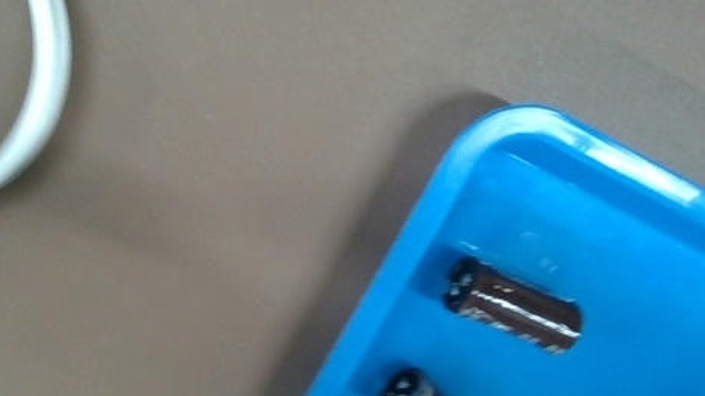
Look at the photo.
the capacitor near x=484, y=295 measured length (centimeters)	6.6
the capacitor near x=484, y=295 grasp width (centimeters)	2.4
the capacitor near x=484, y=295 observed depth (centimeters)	27.9
